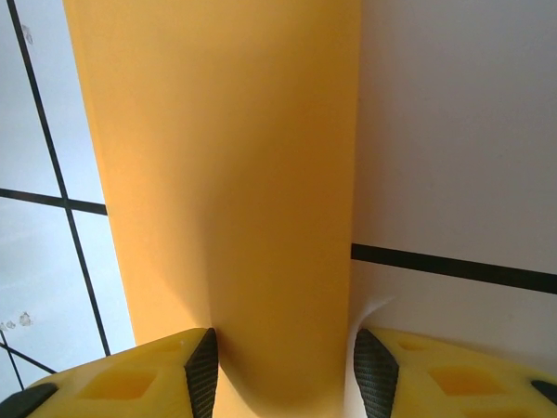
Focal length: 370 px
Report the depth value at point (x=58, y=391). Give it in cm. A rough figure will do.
6 centimetres or so.
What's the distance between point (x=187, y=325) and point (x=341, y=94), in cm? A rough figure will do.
They're about 9 centimetres apart.
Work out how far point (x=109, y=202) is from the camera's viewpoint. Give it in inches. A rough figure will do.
Maybe 5 inches.
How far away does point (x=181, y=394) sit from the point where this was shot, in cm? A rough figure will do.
7 centimetres from the camera.
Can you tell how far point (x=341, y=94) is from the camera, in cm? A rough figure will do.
7 centimetres.
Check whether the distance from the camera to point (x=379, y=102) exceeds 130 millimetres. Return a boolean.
False
